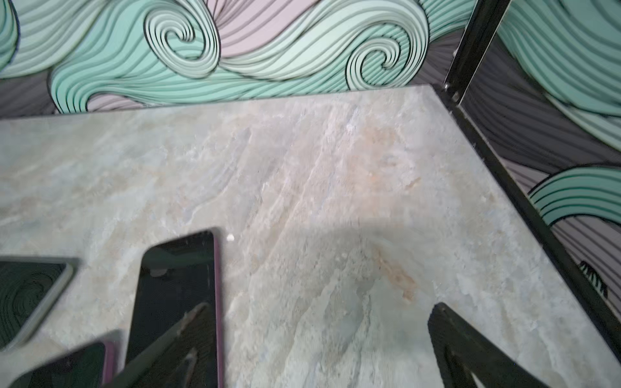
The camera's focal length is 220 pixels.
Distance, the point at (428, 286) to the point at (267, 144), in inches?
10.1in

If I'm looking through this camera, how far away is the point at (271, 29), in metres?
Depth: 0.351m.

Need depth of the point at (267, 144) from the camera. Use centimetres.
Depth: 32.0cm.

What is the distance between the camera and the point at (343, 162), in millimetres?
That's 291mm.

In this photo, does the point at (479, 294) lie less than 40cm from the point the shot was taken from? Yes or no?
Yes

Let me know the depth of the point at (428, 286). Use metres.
It's about 0.199m away.

